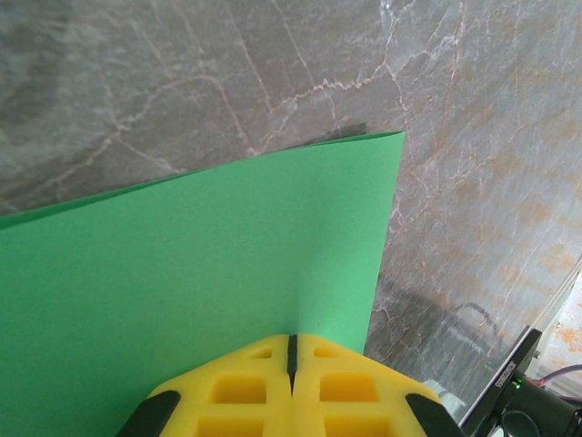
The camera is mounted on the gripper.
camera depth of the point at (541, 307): 42.4 cm
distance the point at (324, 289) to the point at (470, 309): 15.6 cm
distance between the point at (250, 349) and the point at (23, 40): 6.7 cm
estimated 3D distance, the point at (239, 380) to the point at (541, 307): 47.8 cm
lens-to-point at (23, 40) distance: 3.9 cm
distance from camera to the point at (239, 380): 7.1 cm
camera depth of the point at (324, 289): 9.3 cm
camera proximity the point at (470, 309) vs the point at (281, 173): The point at (281, 173)
